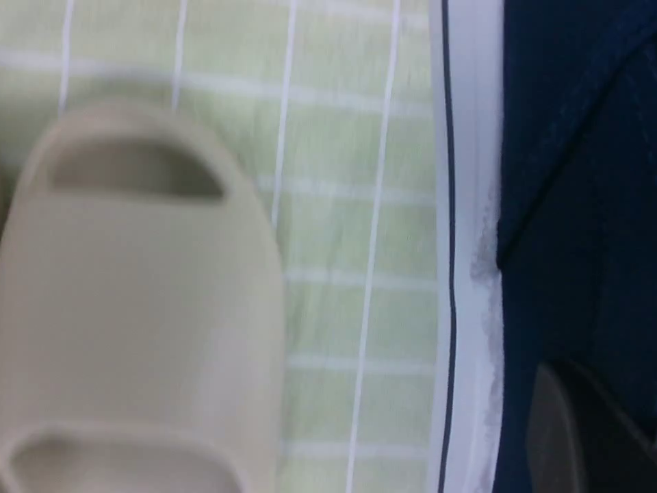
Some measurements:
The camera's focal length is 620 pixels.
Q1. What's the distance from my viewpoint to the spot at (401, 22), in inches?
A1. It's 11.5 inches away.

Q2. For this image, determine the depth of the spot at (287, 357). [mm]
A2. I'd say 290 millimetres.

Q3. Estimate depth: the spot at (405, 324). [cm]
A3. Depth: 29.7 centimetres.

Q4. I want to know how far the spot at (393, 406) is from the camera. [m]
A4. It's 0.297 metres away.

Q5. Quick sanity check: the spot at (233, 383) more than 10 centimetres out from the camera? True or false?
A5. True.

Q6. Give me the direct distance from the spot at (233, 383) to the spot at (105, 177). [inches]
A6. About 3.8 inches apart.

